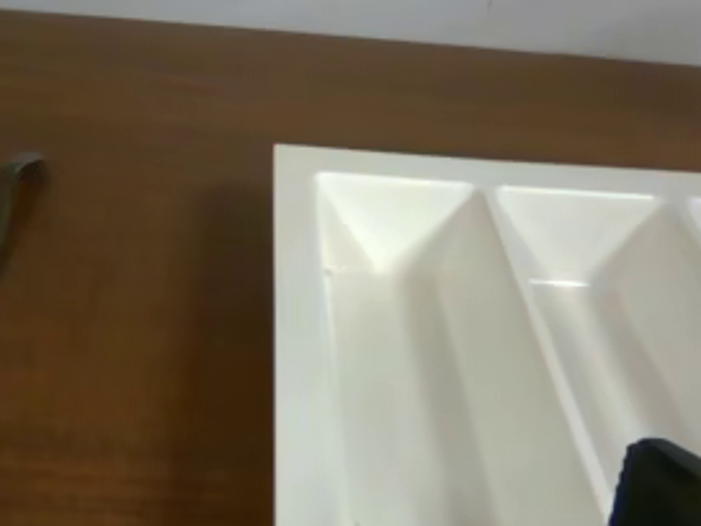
Q: how about the point at [21, 326], is it farther than 15 cm from the camera
Yes or no?
A: Yes.
Q: Need the farther of the point at [168, 308] and the point at [405, 127] from the camera.
A: point at [405, 127]
Q: Along the viewing direction, how far away is the point at [614, 341], in centimeters?
A: 37.9
Q: Based on this photo, what's the distance between the point at [168, 308] and the point at [166, 37], in centimeters?
A: 28.6
Q: Is the separation between the point at [16, 377] and the camera under 60 cm? Yes or no?
A: Yes.
